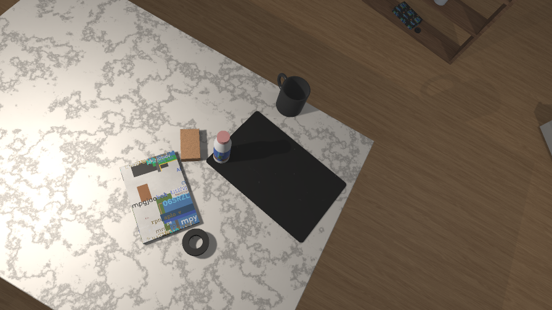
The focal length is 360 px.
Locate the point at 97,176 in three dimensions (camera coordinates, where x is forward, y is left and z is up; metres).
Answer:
(0.868, 0.433, -0.053)

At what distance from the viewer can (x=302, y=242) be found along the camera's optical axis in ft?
2.94

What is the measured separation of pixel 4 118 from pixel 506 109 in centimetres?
229.4

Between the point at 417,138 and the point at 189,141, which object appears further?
the point at 417,138

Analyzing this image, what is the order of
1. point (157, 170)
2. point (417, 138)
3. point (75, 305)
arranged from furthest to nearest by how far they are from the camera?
point (417, 138) > point (157, 170) > point (75, 305)

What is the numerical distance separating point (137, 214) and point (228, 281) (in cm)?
26.4

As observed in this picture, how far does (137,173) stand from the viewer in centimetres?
87.7

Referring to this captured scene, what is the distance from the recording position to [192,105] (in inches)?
38.77

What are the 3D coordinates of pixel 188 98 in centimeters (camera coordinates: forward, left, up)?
(99.1, 24.3, 15.7)

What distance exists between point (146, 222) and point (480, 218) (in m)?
1.59

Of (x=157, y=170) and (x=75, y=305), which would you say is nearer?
(x=75, y=305)

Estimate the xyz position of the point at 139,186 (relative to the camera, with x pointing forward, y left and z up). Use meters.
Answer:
(0.866, 0.330, -0.077)

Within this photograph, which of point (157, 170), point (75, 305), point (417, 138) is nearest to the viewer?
point (75, 305)

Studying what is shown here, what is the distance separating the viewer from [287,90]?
1032mm

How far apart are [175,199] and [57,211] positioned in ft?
0.86

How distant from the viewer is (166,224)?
33.24 inches

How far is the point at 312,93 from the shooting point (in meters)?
1.84

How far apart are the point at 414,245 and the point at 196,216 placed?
45.40 inches

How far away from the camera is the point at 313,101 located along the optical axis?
71.70 inches

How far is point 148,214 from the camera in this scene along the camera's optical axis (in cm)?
84.6

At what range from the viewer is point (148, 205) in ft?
2.80

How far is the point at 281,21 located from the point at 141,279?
1590 millimetres
